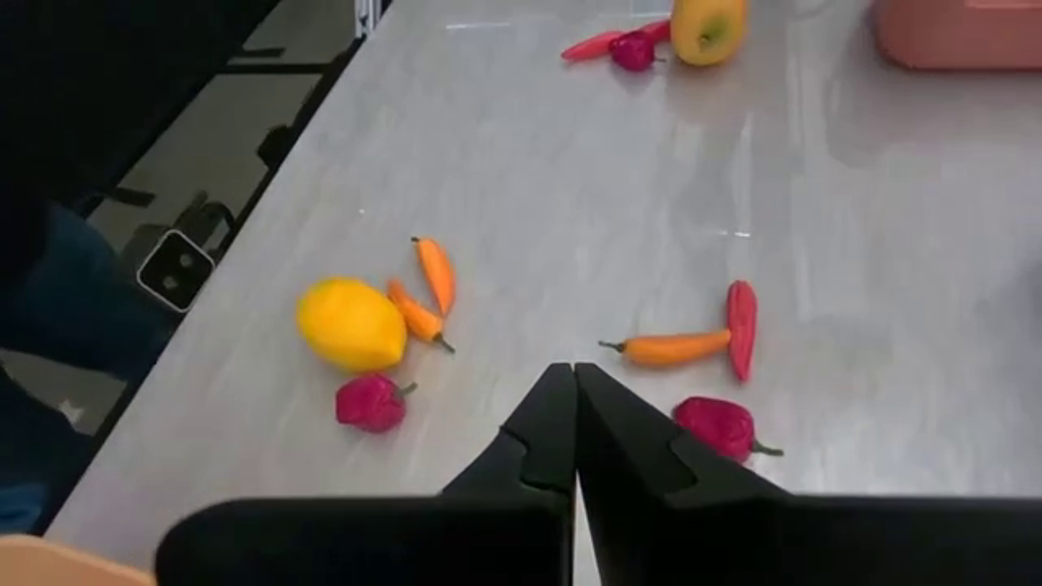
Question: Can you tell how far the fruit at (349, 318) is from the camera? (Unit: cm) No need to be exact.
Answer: Roughly 27 centimetres

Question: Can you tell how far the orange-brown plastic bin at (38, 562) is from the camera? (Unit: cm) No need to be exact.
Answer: Roughly 19 centimetres

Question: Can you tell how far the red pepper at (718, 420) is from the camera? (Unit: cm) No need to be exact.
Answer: Roughly 24 centimetres

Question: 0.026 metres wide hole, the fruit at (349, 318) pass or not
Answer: No

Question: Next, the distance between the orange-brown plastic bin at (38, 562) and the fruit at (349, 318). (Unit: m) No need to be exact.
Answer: Roughly 0.15 metres

